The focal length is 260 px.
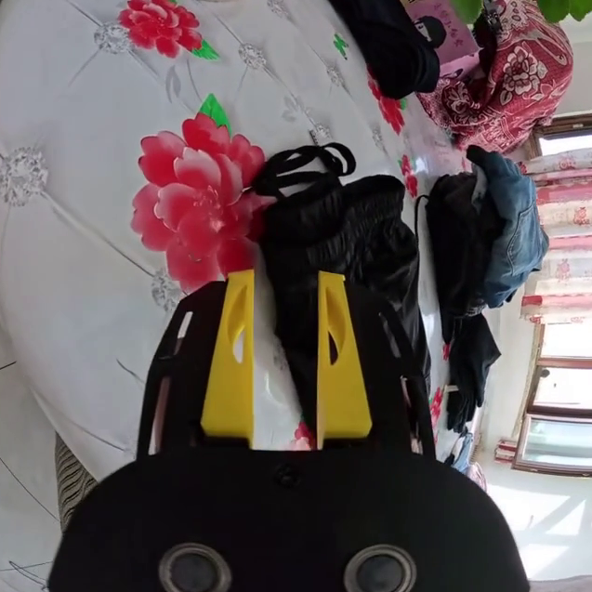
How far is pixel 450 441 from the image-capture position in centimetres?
81.8

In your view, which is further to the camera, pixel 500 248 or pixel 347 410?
pixel 500 248

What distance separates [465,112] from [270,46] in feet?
2.18

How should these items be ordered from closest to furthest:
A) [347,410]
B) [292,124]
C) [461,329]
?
1. [347,410]
2. [292,124]
3. [461,329]

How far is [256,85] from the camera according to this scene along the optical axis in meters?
0.18

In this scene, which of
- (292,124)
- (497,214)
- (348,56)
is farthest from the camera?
(497,214)

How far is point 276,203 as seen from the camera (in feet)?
0.65

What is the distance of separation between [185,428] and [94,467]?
12.7 cm

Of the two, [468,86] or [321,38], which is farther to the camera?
[468,86]

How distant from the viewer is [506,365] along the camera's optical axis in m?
1.59

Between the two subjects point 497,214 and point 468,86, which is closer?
point 497,214

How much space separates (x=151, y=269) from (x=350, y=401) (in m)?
0.13

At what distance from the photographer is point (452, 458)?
826 mm

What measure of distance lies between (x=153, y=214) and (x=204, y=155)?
0.187 ft

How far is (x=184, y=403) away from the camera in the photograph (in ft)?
0.22

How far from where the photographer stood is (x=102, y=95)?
0.326 feet

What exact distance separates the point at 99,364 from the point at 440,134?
86.9 centimetres

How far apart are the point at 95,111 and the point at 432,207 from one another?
1.744ft

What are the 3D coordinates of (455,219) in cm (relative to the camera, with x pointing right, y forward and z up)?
(30.5, 42.9, 13.9)

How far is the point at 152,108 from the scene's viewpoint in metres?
0.12

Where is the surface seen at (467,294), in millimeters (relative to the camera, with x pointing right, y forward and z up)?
(347, 464, -2)

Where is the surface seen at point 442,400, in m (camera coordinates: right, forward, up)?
(0.405, 0.633, -0.295)

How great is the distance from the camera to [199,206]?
0.515ft
